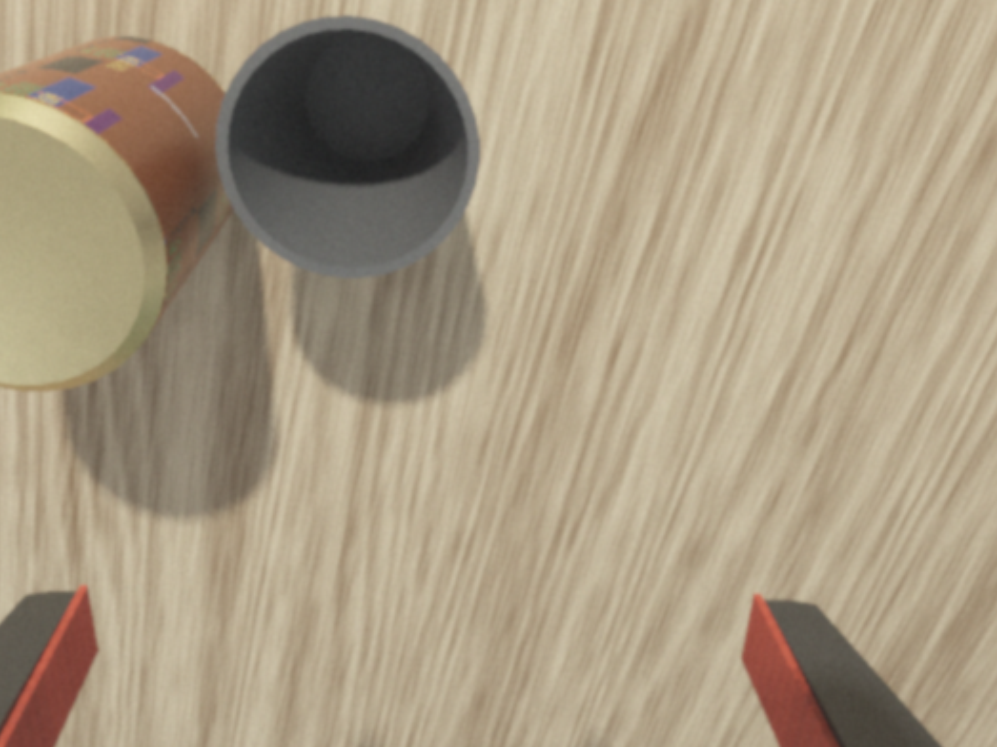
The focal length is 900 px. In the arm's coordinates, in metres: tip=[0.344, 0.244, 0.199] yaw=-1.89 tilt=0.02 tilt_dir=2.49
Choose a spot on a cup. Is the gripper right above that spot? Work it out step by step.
Cup: pixel (347, 147)
Where the gripper would land: (426, 201)
Error right in the image ~ -0.026 m
Error up in the image ~ 0.003 m
Image right, in the arm's axes = (cos(yaw), sin(yaw)) = (cos(-1.89), sin(-1.89)) = (-0.314, -0.949)
Image up, in the arm's axes = (-sin(yaw), cos(yaw)) = (0.949, -0.314)
Move = error right * image right + error up * image up = -0.026 * (-0.314, -0.949) + 0.003 * (0.949, -0.314) = (0.011, 0.024) m
New position = tip + move = (0.344, 0.244) + (0.011, 0.024) = (0.355, 0.268) m
Distance to move = sqrt(0.011**2 + 0.024**2) = 0.026 m
Lined up (within 0.02 m)? 0.026 >= 0.02, so no
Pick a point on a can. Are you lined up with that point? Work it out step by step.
Can: pixel (42, 212)
Where the gripper would land: (426, 201)
Error right in the image ~ -0.086 m
Error up in the image ~ 0.013 m
Image right, in the arm's axes = (cos(yaw), sin(yaw)) = (cos(-1.89), sin(-1.89)) = (-0.314, -0.949)
Image up, in the arm's axes = (-sin(yaw), cos(yaw)) = (0.949, -0.314)
Move = error right * image right + error up * image up = -0.086 * (-0.314, -0.949) + 0.013 * (0.949, -0.314) = (0.039, 0.078) m
New position = tip + move = (0.344, 0.244) + (0.039, 0.078) = (0.383, 0.322) m
Distance to move = sqrt(0.039**2 + 0.078**2) = 0.087 m
Lined up (within 0.02 m)? 0.087 >= 0.02, so no
